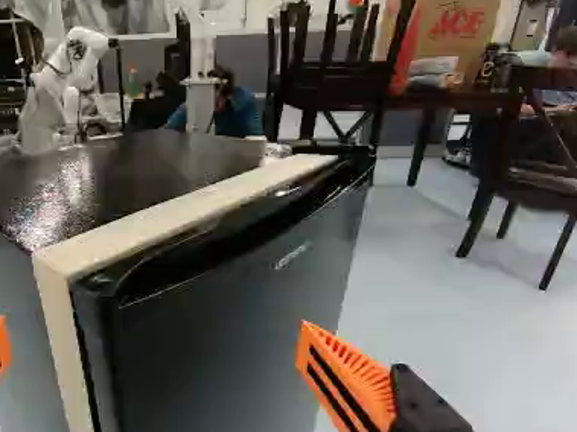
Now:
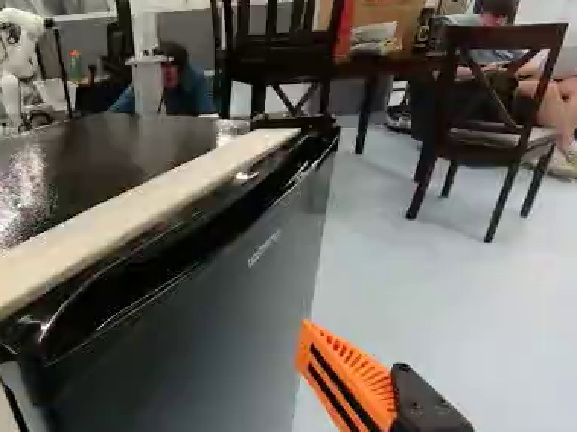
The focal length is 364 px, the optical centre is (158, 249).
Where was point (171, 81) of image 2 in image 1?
[221, 102]
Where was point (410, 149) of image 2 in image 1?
[466, 186]
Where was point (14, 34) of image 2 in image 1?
[80, 51]
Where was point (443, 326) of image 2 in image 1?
[483, 369]
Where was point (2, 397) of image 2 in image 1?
[72, 335]
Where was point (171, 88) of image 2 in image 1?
[221, 110]
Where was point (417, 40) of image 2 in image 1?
[481, 75]
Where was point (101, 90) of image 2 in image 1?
[154, 106]
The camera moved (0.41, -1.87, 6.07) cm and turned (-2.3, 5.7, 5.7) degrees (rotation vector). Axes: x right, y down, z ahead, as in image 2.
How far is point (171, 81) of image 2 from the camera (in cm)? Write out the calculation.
Same point in image 1: (221, 102)
Lens distortion: small
Corrected for the turn = (221, 102) rotated by (2.3, -5.7, -5.7) degrees = (169, 83)
Disparity in x = 169 - 171 = -2 px, too small to triangulate
Depth by eye ≈ 205.7 cm
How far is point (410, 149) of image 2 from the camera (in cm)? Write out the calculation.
Same point in image 1: (466, 186)
Lens distortion: small
Corrected for the turn = (466, 186) rotated by (2.3, -5.7, -5.7) degrees = (403, 149)
Disparity in x = 403 - 410 = -7 px, too small to triangulate
Depth by eye ≈ 298.1 cm
